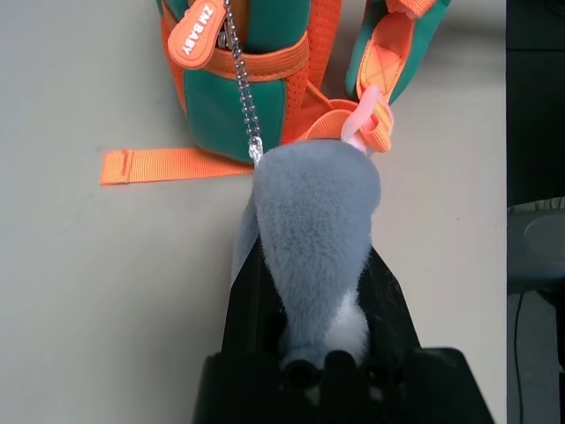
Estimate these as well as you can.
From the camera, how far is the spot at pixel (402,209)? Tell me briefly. Looks like 23.5 centimetres.
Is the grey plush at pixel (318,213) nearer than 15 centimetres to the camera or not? Yep
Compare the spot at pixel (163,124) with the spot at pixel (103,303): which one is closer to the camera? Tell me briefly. The spot at pixel (103,303), I think.
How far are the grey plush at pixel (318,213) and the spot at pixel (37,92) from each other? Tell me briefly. ~27.7 centimetres
